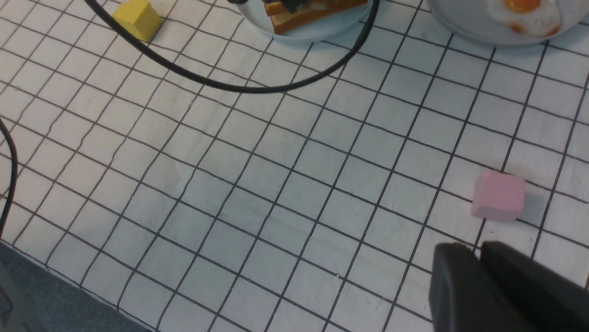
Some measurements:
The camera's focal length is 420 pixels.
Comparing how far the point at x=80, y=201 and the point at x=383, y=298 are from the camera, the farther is the point at x=80, y=201.
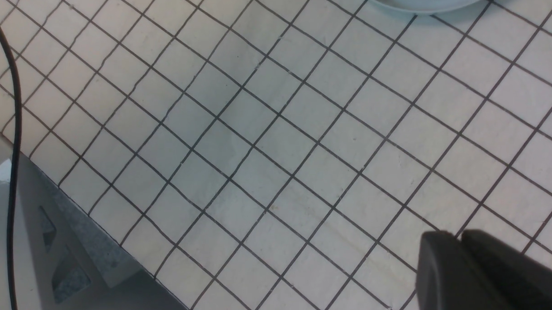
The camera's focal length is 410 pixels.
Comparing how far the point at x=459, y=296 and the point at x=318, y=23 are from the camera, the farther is the point at x=318, y=23.
